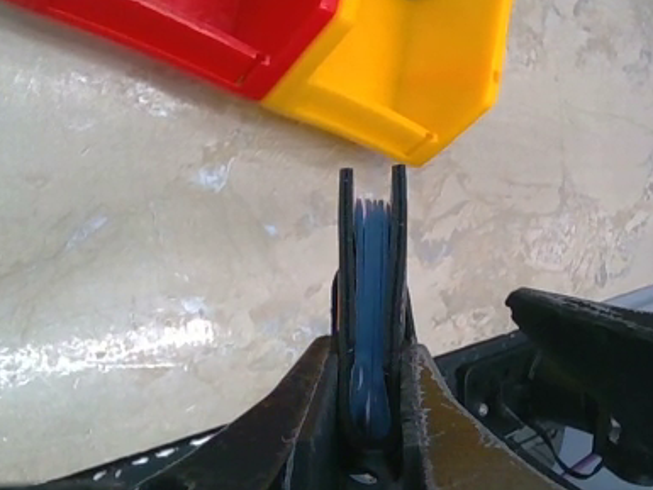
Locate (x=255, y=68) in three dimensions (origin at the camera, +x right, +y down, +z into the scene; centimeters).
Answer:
(-3.3, -8.4, 32.2)

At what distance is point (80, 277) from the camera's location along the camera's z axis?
12.96 inches

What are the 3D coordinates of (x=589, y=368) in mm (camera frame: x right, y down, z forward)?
(73, 35, 177)

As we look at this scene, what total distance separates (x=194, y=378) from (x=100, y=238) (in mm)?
92

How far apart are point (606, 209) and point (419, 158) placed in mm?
295

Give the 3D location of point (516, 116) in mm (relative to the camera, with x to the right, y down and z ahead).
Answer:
(151, -103, 513)

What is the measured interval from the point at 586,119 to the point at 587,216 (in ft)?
0.291

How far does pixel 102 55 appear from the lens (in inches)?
12.77

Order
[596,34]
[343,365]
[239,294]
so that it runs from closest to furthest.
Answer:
[343,365], [239,294], [596,34]

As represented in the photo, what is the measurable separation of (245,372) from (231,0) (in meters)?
0.204

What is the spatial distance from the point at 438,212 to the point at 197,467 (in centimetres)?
40.4

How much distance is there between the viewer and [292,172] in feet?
1.291

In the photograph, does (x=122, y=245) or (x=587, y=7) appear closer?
(x=122, y=245)

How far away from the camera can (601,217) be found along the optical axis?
1.982ft

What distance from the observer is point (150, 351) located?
0.353 metres

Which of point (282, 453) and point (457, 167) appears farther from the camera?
point (457, 167)

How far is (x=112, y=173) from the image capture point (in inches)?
13.10

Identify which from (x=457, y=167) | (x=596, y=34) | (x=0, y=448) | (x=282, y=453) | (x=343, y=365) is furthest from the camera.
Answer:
(x=596, y=34)

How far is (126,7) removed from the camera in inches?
11.17

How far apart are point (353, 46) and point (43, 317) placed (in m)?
0.229

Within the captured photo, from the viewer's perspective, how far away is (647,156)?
25.42 inches

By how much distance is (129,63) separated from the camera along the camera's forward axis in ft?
1.090
